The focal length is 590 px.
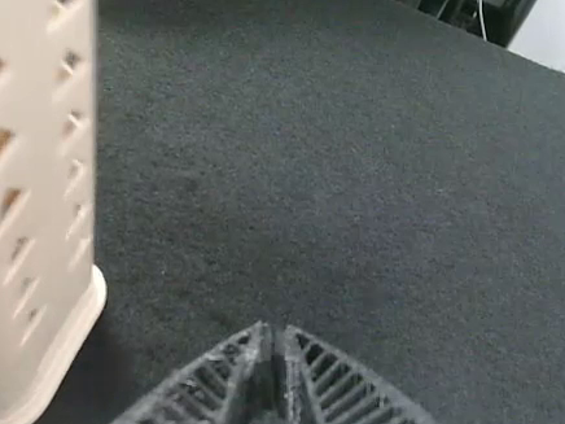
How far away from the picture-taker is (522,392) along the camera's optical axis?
0.736ft

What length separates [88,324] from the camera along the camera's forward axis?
196 mm

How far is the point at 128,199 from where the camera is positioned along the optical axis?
0.25 metres

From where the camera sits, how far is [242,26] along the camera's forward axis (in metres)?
0.35

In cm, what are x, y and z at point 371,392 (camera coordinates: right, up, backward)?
(1.6, -3.3, -10.7)

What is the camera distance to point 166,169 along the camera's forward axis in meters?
0.26

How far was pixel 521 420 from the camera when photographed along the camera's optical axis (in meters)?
0.22

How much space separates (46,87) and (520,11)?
1.25 m

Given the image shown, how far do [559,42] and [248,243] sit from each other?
1.46 m

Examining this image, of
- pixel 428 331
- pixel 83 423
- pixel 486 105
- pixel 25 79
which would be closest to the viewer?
pixel 25 79

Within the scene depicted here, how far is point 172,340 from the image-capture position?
0.21 meters

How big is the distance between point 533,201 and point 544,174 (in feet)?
0.09

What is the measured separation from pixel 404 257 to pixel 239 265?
7.5cm

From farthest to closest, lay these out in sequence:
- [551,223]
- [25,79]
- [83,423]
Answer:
1. [551,223]
2. [83,423]
3. [25,79]

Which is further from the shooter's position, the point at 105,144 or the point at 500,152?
the point at 500,152

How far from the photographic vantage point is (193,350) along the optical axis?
0.677 ft

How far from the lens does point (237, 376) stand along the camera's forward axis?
114mm

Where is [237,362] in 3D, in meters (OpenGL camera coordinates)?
(-0.009, -0.031, -0.119)

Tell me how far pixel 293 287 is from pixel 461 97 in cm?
18.6

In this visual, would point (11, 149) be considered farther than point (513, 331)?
No

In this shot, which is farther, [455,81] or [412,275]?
[455,81]

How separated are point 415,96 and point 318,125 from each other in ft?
0.24

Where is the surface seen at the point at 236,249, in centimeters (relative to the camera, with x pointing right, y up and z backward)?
(-1.9, -1.5, -24.1)
